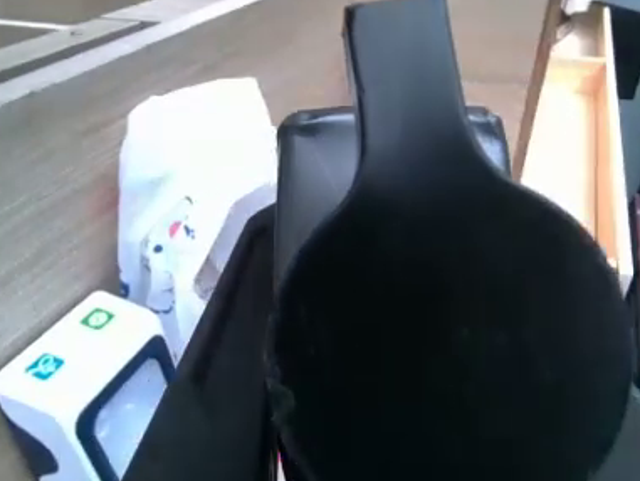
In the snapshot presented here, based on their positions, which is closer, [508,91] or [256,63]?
[256,63]

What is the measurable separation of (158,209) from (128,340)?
0.291 ft

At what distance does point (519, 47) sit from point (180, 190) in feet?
1.700

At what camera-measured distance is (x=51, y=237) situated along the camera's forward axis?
0.329 meters

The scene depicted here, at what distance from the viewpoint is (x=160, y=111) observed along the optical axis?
0.364 m

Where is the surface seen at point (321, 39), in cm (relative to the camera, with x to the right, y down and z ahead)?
(0.3, -23.5, 64.6)

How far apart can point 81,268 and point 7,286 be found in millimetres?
57

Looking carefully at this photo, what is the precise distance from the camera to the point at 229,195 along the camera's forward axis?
14.10 inches

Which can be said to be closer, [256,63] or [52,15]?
[256,63]

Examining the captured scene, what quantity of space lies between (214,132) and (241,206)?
0.175 ft

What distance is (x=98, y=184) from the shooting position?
0.356 meters

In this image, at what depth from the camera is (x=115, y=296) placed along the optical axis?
36.4cm

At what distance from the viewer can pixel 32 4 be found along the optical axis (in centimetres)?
87.6

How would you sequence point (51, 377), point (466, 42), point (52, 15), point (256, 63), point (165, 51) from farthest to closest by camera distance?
point (52, 15) > point (466, 42) > point (256, 63) > point (165, 51) > point (51, 377)

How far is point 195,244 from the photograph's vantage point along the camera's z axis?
0.355 meters

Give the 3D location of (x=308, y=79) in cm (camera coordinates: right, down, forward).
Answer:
(-1.3, -18.5, 63.6)

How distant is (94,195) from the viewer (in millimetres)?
356

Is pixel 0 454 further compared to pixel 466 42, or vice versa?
pixel 466 42

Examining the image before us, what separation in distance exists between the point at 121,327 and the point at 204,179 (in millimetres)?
108

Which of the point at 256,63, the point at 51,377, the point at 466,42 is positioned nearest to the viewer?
the point at 51,377

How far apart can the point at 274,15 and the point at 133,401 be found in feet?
1.216

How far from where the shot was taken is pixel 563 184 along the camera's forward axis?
1.089m

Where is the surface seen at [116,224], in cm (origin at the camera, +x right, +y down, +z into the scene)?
(-14.1, -1.1, 38.2)
